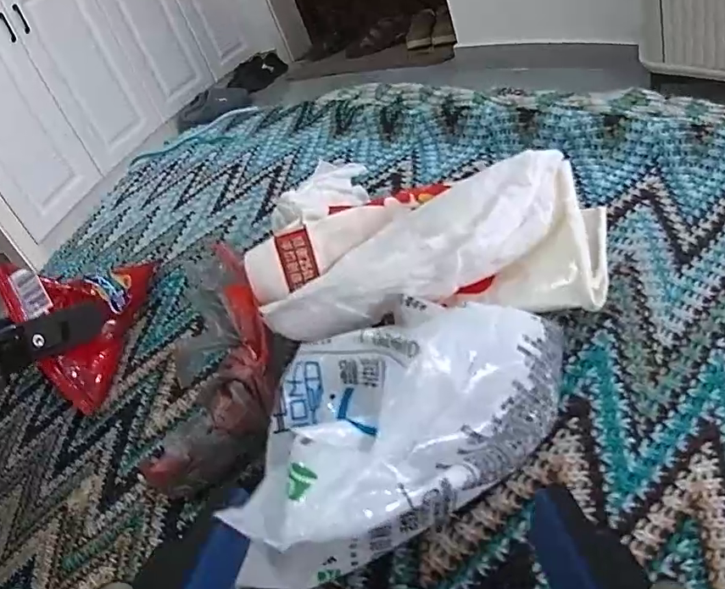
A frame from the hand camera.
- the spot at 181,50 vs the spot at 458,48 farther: The spot at 181,50.
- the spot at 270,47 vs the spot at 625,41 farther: The spot at 270,47.
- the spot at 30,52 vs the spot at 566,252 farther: The spot at 30,52.
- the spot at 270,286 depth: 19cm.
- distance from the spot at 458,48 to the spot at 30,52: 145cm.
